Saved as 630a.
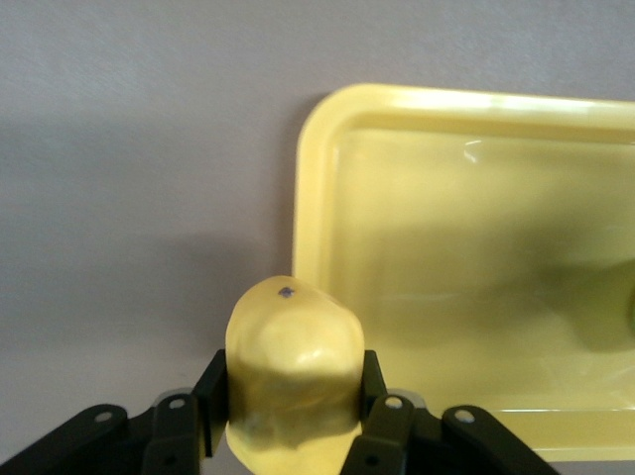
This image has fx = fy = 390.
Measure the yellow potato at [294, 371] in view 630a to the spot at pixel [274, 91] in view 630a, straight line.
0.158 meters.
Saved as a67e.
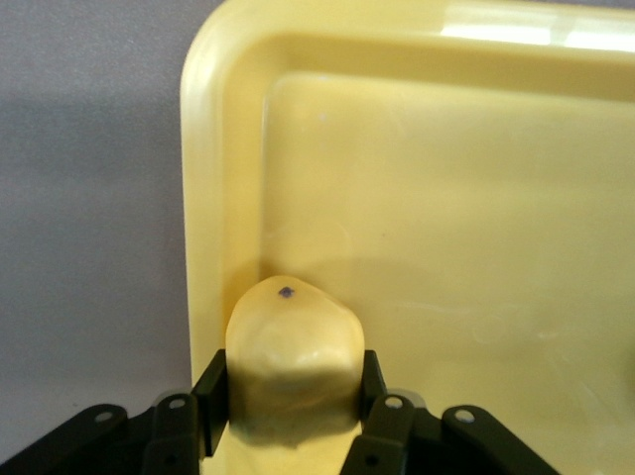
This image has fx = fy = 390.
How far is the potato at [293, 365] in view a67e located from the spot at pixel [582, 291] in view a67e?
0.144 meters.
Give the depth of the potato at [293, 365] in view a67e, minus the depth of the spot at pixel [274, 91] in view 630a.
-0.088 meters.
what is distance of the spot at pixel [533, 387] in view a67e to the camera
0.201 meters.
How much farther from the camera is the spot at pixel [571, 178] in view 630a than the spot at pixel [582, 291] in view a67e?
0.062 meters.
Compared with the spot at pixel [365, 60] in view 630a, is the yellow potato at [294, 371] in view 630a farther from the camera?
No.
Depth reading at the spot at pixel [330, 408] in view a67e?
0.138 meters.
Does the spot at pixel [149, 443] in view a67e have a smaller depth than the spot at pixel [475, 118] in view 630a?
Yes.
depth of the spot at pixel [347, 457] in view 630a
0.085 meters.
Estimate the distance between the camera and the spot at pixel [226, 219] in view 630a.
0.243 meters.
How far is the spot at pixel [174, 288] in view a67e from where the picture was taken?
0.190 meters.
